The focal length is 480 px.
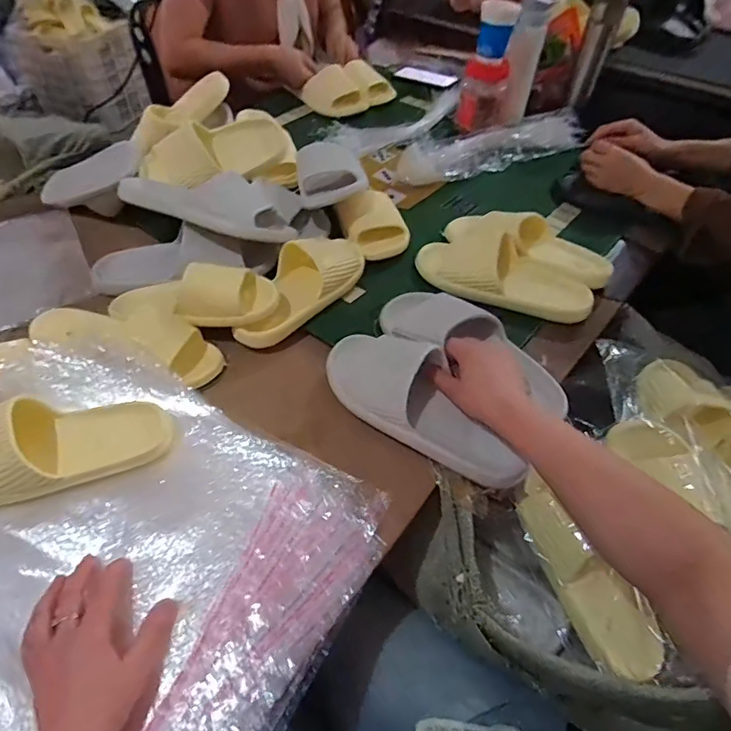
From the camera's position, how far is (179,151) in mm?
770

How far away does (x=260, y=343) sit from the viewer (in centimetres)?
66.6

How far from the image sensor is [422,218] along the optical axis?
91.0 cm

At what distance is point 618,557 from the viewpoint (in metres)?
0.42

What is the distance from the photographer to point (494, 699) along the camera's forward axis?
48.2cm

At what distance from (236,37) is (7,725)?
133.7 centimetres

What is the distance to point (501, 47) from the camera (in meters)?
1.05

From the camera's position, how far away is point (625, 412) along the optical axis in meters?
0.66

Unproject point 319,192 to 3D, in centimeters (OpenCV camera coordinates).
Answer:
(-7.5, -27.5, 79.5)

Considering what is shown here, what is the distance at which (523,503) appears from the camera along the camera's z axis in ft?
1.87

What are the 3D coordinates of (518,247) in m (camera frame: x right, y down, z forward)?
(0.232, -0.176, 0.760)

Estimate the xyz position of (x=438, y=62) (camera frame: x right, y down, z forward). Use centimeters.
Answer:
(19.7, -82.3, 139.7)

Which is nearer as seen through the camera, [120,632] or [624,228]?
[120,632]

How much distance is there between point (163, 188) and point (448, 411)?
541 millimetres

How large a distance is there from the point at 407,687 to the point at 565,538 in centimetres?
24.3

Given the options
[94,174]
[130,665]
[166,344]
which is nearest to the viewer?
[130,665]

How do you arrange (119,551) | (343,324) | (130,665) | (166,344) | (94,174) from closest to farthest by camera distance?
(130,665)
(119,551)
(166,344)
(343,324)
(94,174)

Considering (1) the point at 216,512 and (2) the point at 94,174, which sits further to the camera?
(2) the point at 94,174

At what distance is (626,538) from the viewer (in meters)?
0.42

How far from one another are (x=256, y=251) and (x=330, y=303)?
145 mm

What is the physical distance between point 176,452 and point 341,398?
0.20 m

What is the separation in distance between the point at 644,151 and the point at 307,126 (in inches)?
26.72

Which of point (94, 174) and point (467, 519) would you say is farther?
point (94, 174)
